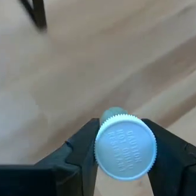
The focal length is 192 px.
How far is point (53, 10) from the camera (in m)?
0.242
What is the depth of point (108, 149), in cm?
8.0
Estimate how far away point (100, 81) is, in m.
0.246
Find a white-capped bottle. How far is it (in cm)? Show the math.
Pixel: (126, 147)
Edge pixels: (118, 179), (133, 116)
Size in the image = sqrt((133 - 118)^2 + (179 - 116)^2) = 65 px
Real size ≈ 2.8 cm
Distance = focal length * real size / size in the image = 192 * 2.8 / 65 = 8.3 cm
